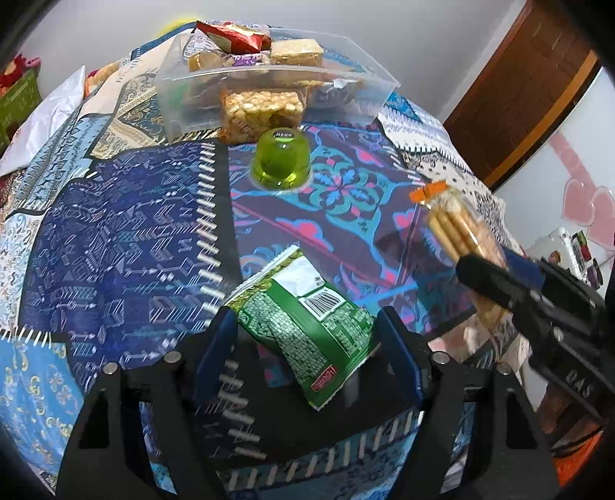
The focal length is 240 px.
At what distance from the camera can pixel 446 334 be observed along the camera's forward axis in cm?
13.5

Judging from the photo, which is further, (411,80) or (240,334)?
(411,80)

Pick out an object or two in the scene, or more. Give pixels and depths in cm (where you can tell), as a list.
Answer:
- green packet (304, 319): 10.9 cm
- bedspread (127, 239): 12.6 cm
- green jelly cup (280, 160): 16.6 cm
- clear box (277, 83)

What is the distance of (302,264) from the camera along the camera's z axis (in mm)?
135

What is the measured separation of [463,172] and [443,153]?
0.165ft

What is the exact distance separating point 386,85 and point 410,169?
4.08 inches

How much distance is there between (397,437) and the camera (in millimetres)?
94

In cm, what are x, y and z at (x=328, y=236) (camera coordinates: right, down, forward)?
(1.4, -0.8, 16.3)

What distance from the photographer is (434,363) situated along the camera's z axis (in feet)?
0.219

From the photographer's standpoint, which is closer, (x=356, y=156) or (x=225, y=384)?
(x=225, y=384)

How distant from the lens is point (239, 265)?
0.452ft

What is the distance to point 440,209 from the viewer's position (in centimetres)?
11.9

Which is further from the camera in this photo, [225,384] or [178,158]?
[178,158]

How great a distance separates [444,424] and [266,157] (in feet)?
0.598

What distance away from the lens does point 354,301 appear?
13.8cm

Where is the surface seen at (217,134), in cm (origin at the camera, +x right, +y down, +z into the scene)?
(-9.0, -11.4, 20.5)

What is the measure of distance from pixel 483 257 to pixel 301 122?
0.225 meters

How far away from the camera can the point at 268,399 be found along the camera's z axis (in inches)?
3.84
